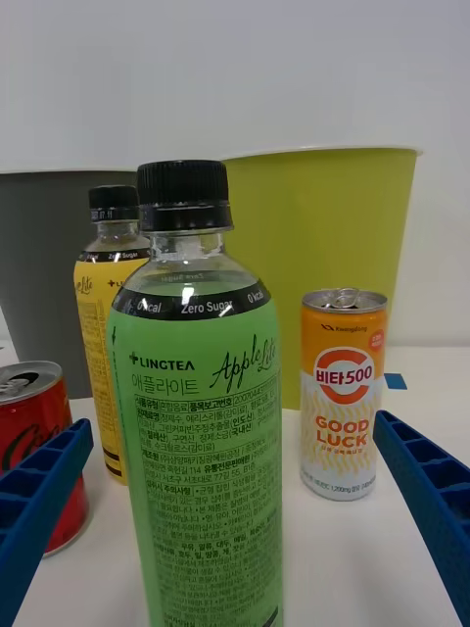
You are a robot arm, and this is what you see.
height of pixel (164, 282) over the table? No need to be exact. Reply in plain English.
Pixel (164, 282) is 17cm above the table.

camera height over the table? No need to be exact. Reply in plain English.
The lens's height over the table is 20cm.

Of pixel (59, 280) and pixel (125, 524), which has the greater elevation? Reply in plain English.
The one that's higher is pixel (59, 280).

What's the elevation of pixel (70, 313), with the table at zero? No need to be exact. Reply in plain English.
Relative to the table, the height of pixel (70, 313) is 10cm.

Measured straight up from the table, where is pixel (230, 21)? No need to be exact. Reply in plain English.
Relative to the table, the height of pixel (230, 21) is 38cm.

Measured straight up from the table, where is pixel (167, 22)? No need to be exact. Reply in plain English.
Pixel (167, 22) is 39cm above the table.

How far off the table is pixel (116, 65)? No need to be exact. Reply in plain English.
Pixel (116, 65) is 35cm above the table.

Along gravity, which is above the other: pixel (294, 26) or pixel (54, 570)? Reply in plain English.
The one that's higher is pixel (294, 26).

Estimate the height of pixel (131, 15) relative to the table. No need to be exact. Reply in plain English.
Pixel (131, 15) is 40cm above the table.

